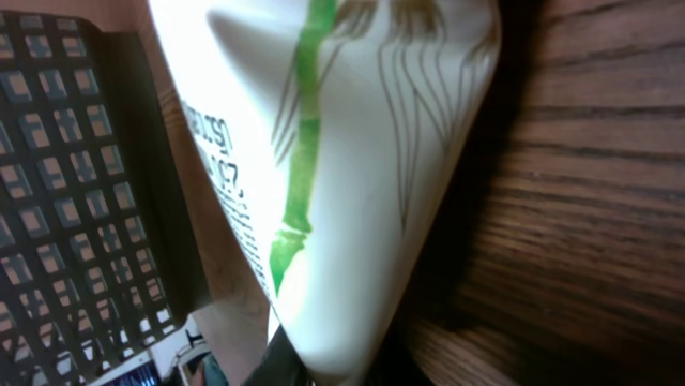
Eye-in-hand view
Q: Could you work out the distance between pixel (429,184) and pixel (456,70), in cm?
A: 2.2 centimetres
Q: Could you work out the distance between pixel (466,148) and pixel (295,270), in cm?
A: 4.5 centimetres
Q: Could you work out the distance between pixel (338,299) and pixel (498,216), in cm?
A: 3.8 centimetres
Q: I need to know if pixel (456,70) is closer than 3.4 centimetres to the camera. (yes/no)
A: no
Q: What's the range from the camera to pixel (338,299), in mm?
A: 70 millimetres
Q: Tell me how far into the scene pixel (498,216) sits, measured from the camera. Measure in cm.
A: 7.3 centimetres
